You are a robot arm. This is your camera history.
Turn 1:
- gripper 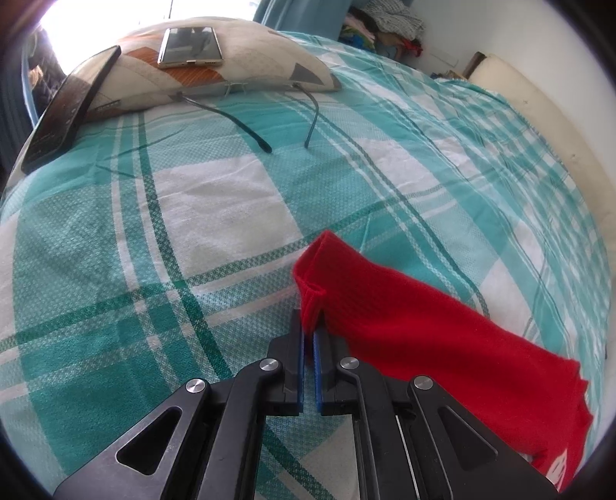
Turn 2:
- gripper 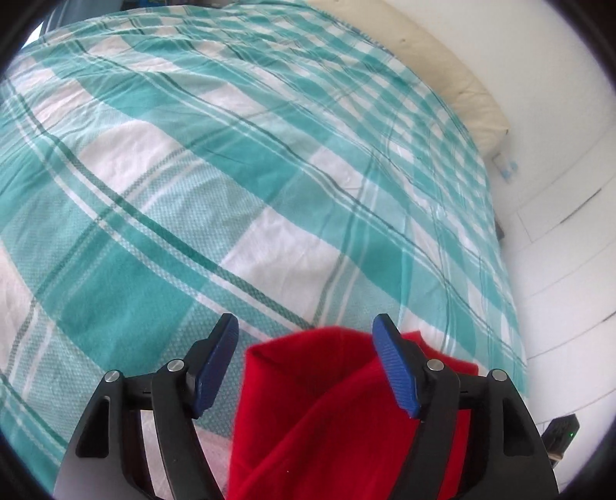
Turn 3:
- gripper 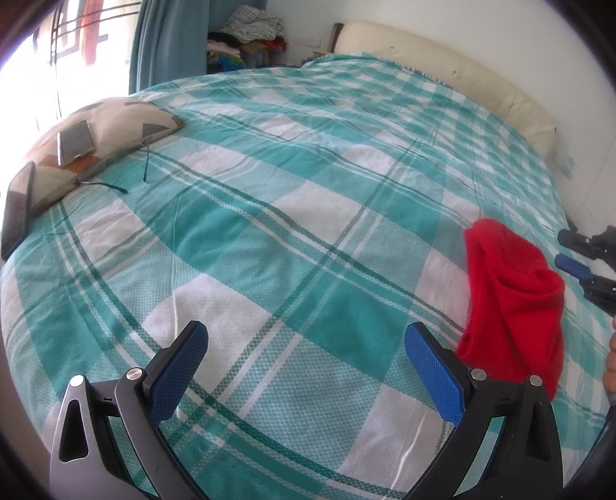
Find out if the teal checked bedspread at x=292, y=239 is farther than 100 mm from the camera yes
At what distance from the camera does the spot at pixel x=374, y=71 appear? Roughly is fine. about 975 mm
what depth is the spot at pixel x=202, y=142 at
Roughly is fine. about 319 mm
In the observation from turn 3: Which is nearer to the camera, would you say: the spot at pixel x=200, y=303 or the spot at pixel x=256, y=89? the spot at pixel x=200, y=303
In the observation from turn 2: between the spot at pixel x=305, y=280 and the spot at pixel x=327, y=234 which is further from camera the spot at pixel x=327, y=234
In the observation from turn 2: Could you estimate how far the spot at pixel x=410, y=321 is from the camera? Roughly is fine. about 215 mm
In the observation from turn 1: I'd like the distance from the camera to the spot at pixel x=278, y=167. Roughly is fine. about 151 mm
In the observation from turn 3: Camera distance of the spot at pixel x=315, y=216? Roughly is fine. about 240 mm
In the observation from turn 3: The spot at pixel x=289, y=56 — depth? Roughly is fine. about 1425 mm
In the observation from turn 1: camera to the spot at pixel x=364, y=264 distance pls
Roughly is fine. about 122 mm
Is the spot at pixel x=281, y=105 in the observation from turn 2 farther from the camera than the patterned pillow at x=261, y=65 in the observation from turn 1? yes
